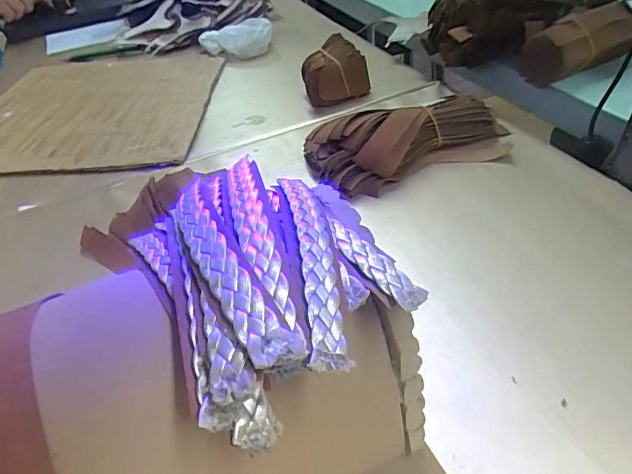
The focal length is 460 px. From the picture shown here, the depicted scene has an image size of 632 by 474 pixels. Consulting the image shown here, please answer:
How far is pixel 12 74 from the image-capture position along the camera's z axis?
702mm

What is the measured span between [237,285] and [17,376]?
0.086 meters

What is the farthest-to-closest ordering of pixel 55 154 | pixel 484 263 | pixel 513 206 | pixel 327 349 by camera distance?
pixel 55 154 > pixel 513 206 > pixel 484 263 > pixel 327 349

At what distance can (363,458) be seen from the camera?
21.2 centimetres

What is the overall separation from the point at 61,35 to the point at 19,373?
2.573 ft

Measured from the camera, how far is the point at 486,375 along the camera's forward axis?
0.266 meters

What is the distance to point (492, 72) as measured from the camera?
50.6 cm

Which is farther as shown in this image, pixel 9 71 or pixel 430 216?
pixel 9 71

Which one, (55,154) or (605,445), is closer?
(605,445)

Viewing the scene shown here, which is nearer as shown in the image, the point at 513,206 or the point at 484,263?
the point at 484,263

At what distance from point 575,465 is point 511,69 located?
396mm

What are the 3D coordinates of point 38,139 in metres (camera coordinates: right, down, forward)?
(-0.312, -0.109, 0.519)

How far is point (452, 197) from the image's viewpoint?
38.6cm

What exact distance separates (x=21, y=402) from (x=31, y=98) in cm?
58.0

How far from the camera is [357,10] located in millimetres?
729

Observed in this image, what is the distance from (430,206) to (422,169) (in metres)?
0.050

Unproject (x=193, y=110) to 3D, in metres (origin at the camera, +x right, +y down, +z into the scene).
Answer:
(-0.138, -0.143, 0.521)

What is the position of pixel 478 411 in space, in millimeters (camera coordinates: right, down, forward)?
(88, 95, 250)

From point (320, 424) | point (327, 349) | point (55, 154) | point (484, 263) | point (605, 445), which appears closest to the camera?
point (327, 349)

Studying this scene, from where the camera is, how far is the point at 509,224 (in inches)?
14.22

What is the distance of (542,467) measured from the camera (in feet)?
0.750

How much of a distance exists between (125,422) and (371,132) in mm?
293

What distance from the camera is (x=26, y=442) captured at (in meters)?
0.159
